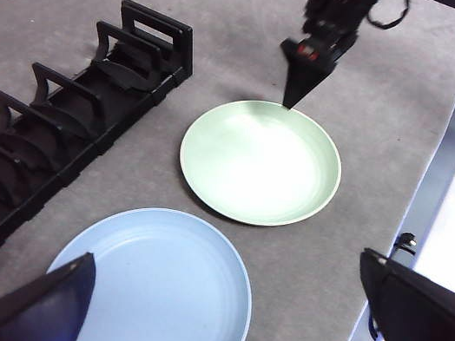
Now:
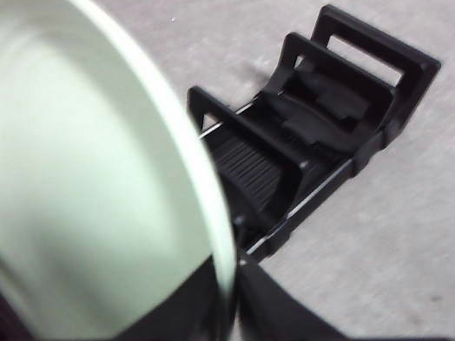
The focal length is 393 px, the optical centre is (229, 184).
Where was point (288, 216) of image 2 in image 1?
[107, 131]
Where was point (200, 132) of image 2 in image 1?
[47, 92]
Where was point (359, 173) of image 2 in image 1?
[160, 103]
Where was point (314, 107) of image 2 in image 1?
[128, 66]
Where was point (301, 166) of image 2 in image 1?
[97, 97]
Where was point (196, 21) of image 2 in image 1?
[50, 19]
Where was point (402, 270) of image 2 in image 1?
[179, 150]
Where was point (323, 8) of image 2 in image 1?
[123, 1]
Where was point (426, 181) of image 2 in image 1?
[202, 102]
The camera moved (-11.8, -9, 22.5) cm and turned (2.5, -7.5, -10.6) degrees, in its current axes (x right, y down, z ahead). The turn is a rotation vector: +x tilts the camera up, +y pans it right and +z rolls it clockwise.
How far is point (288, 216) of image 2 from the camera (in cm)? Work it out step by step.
Same point in image 1: (107, 131)
Lens distortion: small
With the camera's turn undone = (107, 131) rotated by (-2.5, 7.5, 10.6) degrees = (171, 133)
Disparity in x = 171 − 288 = -117 px
Pixels from centre = 171 − 229 = -58 px
Depth = (focal length × move right − pixels from centre × move ahead) / disparity = (393 × (-11.8) − (-58) × 22.5) / (-117) = (-4637.4 − (-1305)) / (-117) = -3332.4 / (-117) = 28.5 cm
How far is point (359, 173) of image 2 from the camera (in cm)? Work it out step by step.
Same point in image 1: (160, 103)
Lens distortion: small
With the camera's turn undone = (160, 103) rotated by (-2.5, 7.5, 10.6) degrees = (226, 115)
Disparity in x = 226 − 359 = -133 px
Pixels from centre = 226 − 229 = -3 px
Depth = (focal length × move right − pixels from centre × move ahead) / disparity = (393 × (-11.8) − (-3) × 22.5) / (-133) = (-4637.4 − (-67.5)) / (-133) = -4569.9 / (-133) = 34.4 cm
